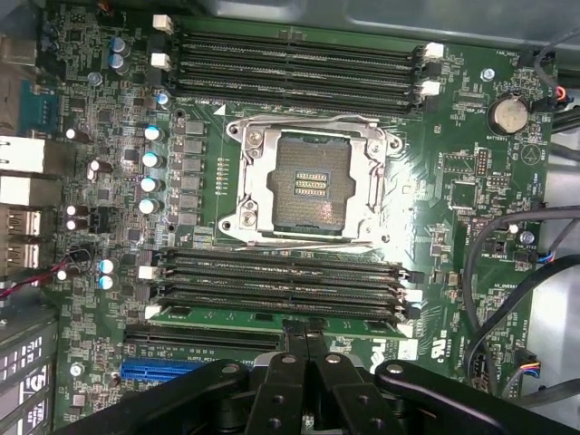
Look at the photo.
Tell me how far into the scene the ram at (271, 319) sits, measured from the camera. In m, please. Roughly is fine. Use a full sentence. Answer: The estimated depth of the ram at (271, 319) from the camera is 0.20 m.
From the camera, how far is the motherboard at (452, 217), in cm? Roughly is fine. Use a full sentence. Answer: The depth of the motherboard at (452, 217) is 21 cm.
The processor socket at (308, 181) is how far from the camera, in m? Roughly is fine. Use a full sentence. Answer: The z-distance from the camera to the processor socket at (308, 181) is 0.21 m.
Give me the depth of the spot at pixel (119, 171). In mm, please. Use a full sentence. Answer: Relative to the camera, the spot at pixel (119, 171) sits at a depth of 207 mm.
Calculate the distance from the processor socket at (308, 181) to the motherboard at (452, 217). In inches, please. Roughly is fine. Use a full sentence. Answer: The distance separating the processor socket at (308, 181) and the motherboard at (452, 217) is roughly 4 in.
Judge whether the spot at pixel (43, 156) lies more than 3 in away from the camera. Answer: yes
